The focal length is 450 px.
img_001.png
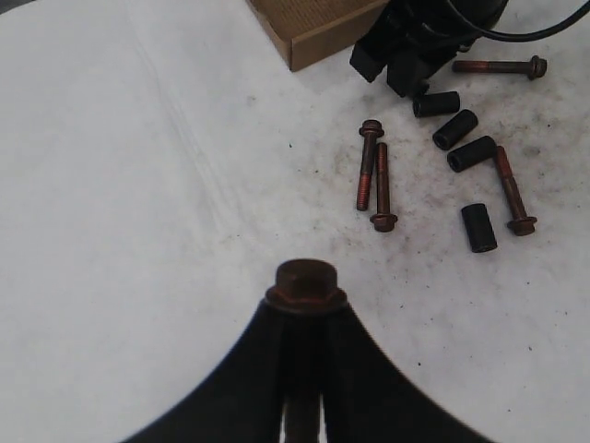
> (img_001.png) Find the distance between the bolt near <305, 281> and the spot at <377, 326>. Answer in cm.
Taking depth into account, the bolt near <305, 281> and the spot at <377, 326> are 23.5 cm apart.
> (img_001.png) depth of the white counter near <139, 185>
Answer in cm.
The z-distance from the camera to the white counter near <139, 185> is 36.4 cm.
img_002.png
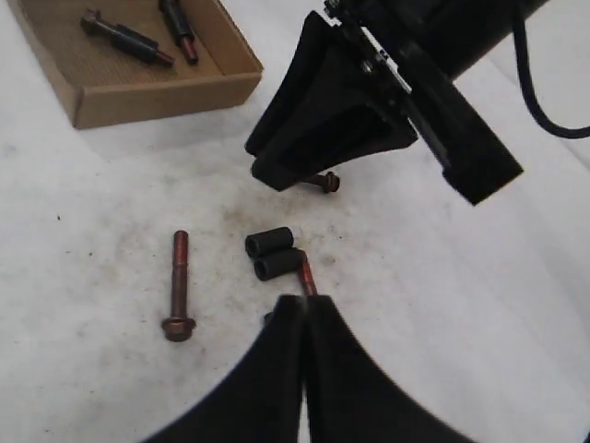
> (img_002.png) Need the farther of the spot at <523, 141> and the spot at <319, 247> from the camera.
Measured from the camera, the farther of the spot at <523, 141> and the spot at <319, 247> is the spot at <523, 141>.
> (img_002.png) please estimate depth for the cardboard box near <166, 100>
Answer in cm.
Along the camera's viewing axis, the cardboard box near <166, 100> is 34.7 cm out.
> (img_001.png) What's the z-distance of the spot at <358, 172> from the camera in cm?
Measured from the camera, the spot at <358, 172> is 36.3 cm away.
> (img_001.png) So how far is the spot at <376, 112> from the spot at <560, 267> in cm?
The 3D distance between the spot at <376, 112> and the spot at <560, 267> comes to 18.1 cm.
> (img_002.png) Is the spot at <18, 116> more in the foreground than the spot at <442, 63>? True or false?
False
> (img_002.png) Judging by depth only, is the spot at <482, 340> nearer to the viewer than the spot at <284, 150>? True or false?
False
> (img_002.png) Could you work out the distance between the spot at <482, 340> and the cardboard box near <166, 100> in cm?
Measured in 3D, the distance from the spot at <482, 340> to the cardboard box near <166, 100> is 33.1 cm.
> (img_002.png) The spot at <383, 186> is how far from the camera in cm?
The range from the camera to the spot at <383, 186> is 45.2 cm.
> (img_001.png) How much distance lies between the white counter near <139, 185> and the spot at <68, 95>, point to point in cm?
distance from the white counter near <139, 185> to the spot at <68, 95> is roughly 11.0 cm
